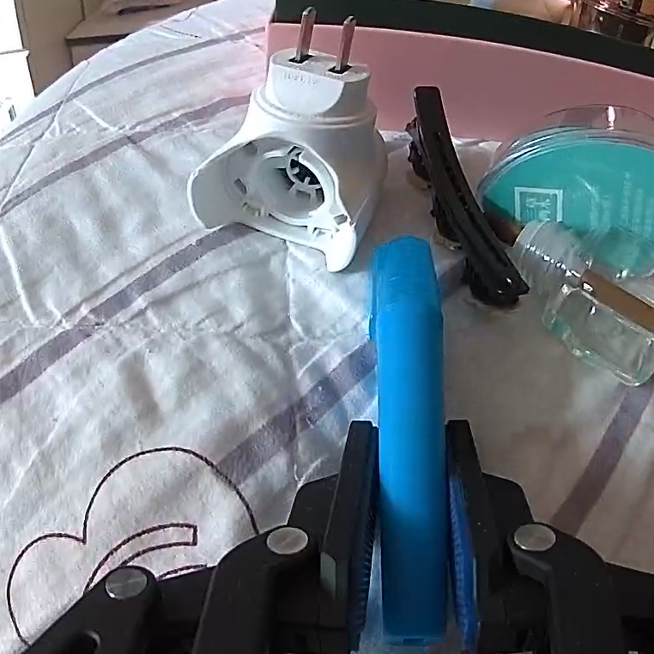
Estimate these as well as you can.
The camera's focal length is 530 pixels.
Starting at the white plug seen at (x=295, y=158) in the picture, which direction, right or left, leads horizontally to the blue bar seen at (x=407, y=390)?
right
Cropping steadily from the right border, which object starts losing pixels first: the white plug seen at (x=295, y=158) or the blue bar seen at (x=407, y=390)?
the blue bar
